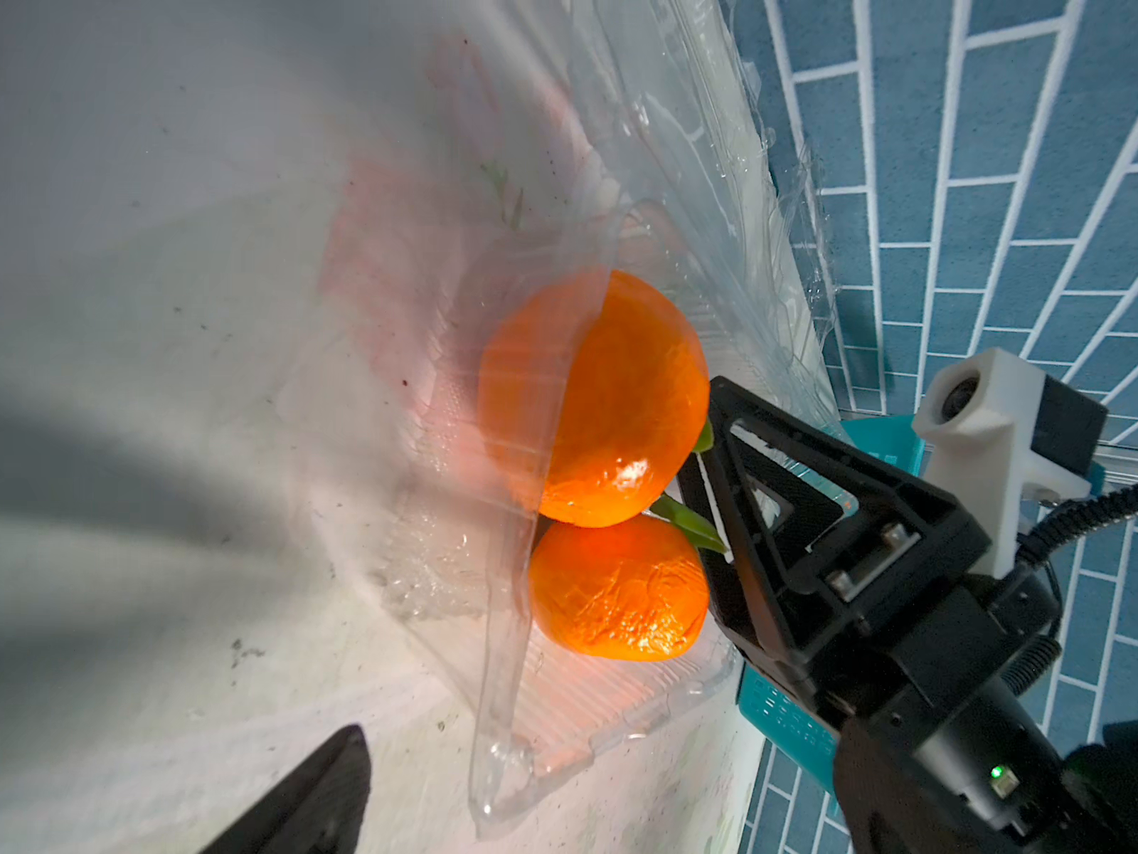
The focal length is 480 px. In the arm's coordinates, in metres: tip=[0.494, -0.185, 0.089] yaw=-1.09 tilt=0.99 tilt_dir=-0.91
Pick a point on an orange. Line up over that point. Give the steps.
Orange: pixel (616, 582)
Spot straight below the gripper: (390, 599)
Offset right in the image ≈ 0.038 m
Offset up in the image ≈ 0.002 m
Image right, in the arm's axes = (cos(yaw), sin(yaw)) = (cos(-1.09), sin(-1.09)) = (0.462, -0.887)
Image up, in the arm's axes = (-sin(yaw), cos(yaw)) = (0.887, 0.462)
Move = offset right × image right + offset up × image up = 0.038 × (0.462, -0.887) + 0.002 × (0.887, 0.462) = (0.019, -0.033) m
Goal = tip + move = (0.494, -0.185) + (0.019, -0.033) = (0.513, -0.218) m
Length of the move = √(0.019² + (-0.033)²) = 0.038 m
Lined up already (within 0.02 m)? 0.038 ≥ 0.02, so no
